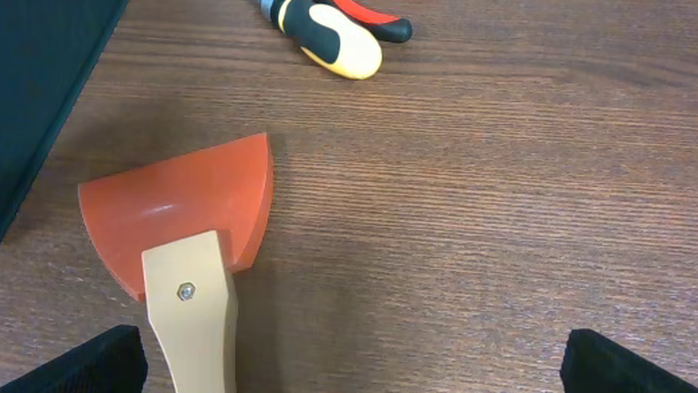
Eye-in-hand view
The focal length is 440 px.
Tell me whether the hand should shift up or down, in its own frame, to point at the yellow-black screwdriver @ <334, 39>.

Up.

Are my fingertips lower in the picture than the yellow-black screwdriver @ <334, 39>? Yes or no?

Yes.

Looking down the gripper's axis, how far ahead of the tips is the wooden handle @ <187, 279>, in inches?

3.1 inches.

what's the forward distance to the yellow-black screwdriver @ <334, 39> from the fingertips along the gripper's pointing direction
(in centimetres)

16.9 centimetres.

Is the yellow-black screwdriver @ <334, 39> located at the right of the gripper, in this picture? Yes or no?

No.

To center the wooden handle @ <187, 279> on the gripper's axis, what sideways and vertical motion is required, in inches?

Left by 2.7 inches; down by 1.5 inches.

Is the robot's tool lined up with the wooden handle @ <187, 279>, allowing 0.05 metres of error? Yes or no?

No.

